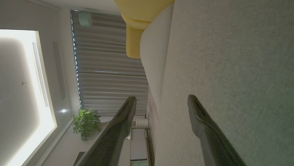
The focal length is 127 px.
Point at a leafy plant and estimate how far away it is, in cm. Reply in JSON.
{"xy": [86, 122], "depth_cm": 320.6}
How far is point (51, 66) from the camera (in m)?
2.981
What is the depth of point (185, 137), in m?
0.232
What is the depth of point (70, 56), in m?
3.422
